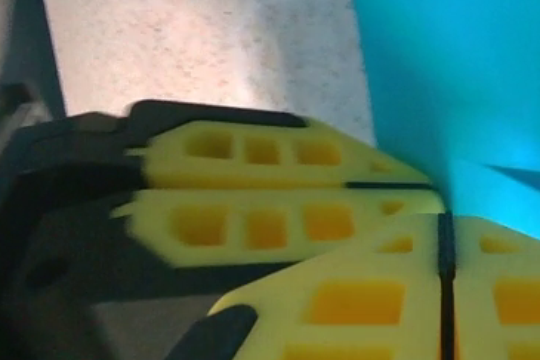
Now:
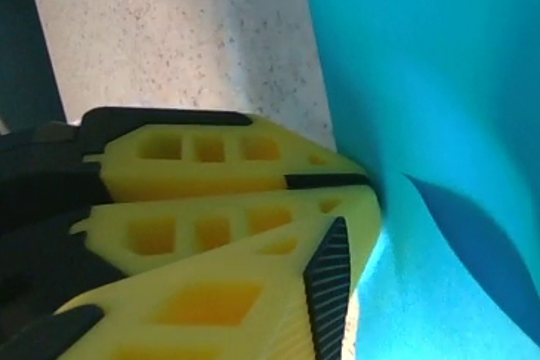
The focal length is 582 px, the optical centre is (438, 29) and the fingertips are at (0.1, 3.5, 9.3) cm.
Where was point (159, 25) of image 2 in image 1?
[179, 35]
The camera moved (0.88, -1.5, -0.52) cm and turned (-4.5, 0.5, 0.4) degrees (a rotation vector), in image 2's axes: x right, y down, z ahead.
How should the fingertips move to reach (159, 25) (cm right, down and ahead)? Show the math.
In image 1: (179, 35)
Lens distortion: small
With the camera's turn undone = (179, 35) rotated by (4.5, -0.5, -0.4) degrees = (172, -9)
Parallax in y = -9 − 25 = -34 px
Pixels from centre = -9 − 29 = -38 px
Depth = (focal length × move down − pixels from centre × move ahead) ÷ parallax = (582 × (-1.5) − (-38) × (-0.52)) ÷ (-34) = (-873 − 19.76) ÷ (-34) = -892.76 ÷ (-34) = 26.3 cm
Right of the camera ≈ -12.8 cm
Down from the camera ≈ -0.2 cm
Offset = (right, down, depth) − fingertips = (-12.8, -0.2, 26.3) − (0.1, 3.5, 9.3) = (-12.9, -3.7, 17.0) cm
Would closing now pinch that exact spot? no
